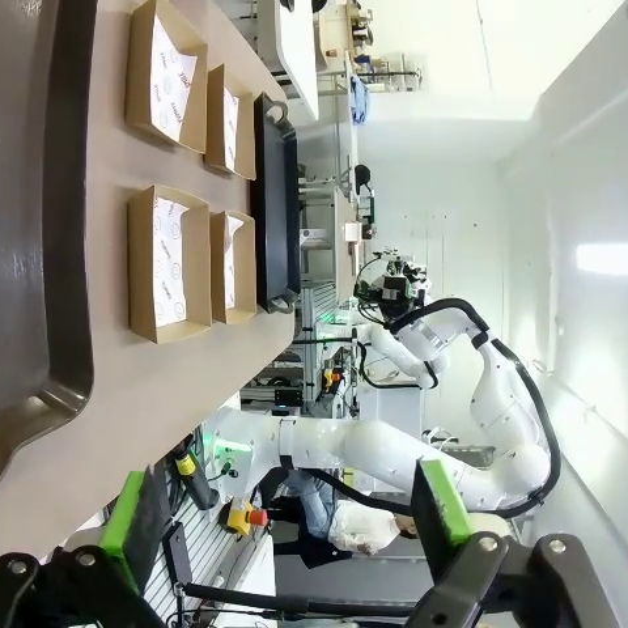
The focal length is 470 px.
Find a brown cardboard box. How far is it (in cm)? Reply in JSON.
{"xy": [143, 280], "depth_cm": 41.0}
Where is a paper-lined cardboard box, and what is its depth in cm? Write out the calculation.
Location: (169, 225)
Edge pixels: (168, 188), (170, 340)
Size in the image = sqrt((170 - 168)^2 + (340 - 188)^2) = 152 px
True size ≈ 15.8 cm
Distance = focal length * true size / size in the image = 470 * 15.8 / 152 = 48.9 cm
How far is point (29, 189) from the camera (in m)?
0.276
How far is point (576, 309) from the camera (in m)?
3.183
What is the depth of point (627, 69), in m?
2.093
